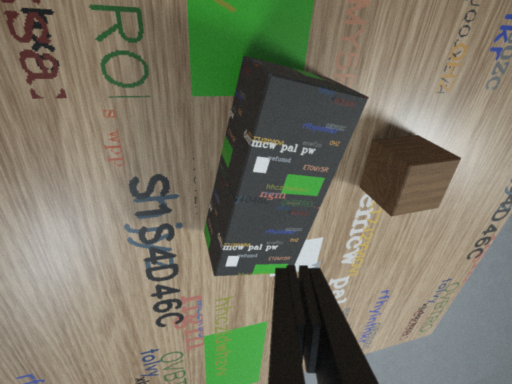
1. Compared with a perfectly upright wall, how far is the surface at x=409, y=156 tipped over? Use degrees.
About 0 degrees
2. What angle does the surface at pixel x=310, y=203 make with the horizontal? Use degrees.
About 0 degrees
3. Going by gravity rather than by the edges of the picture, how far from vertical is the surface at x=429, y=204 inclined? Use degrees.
About 90 degrees
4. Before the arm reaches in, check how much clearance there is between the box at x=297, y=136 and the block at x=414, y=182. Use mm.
About 48 mm
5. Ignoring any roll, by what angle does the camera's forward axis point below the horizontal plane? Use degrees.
About 52 degrees
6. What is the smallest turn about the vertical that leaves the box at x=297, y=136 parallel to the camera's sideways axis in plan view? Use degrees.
About 74 degrees
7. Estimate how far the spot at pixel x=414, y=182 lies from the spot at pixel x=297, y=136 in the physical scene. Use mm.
About 87 mm
